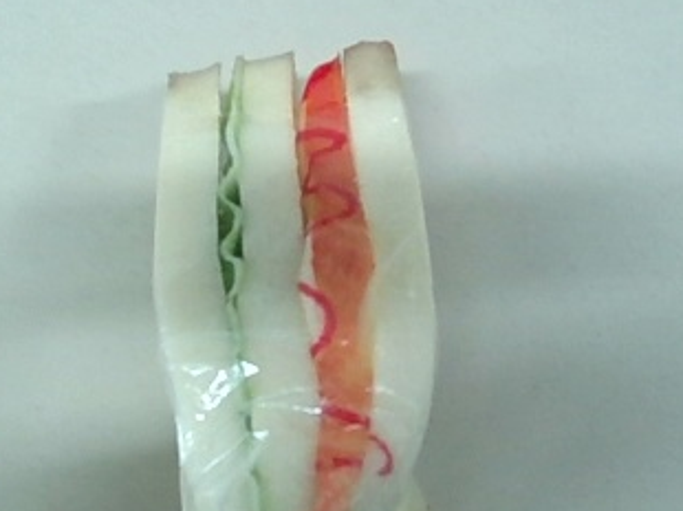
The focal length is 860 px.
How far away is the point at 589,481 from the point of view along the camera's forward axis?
0.804ft

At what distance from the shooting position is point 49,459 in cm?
22.1

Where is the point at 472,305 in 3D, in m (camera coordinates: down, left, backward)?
(0.013, -0.035, -0.227)

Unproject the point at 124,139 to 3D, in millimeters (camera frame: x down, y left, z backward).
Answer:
(-28, 52, -206)

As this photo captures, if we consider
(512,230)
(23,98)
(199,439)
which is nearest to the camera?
(199,439)

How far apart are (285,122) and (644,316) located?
14.1 cm

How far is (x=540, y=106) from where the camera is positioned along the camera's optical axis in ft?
0.712

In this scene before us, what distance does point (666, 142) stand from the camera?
22.4 centimetres

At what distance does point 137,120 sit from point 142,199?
0.019 metres

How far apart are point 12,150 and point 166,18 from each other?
0.048 m

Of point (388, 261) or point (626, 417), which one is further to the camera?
point (626, 417)

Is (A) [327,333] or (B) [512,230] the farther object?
(B) [512,230]

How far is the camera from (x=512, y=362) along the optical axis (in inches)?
9.16

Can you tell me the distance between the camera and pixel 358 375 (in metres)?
0.128

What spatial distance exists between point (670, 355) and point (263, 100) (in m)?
0.155

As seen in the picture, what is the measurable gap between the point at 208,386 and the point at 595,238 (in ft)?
0.444

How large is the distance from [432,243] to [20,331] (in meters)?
0.106

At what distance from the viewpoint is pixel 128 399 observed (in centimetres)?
22.1

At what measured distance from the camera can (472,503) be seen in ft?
0.791

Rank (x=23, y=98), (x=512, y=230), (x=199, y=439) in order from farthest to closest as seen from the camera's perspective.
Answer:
(x=512, y=230), (x=23, y=98), (x=199, y=439)

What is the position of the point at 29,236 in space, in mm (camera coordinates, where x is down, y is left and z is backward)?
(-4, 75, -208)

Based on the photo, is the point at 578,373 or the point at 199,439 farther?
the point at 578,373

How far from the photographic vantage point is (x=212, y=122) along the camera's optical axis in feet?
0.454
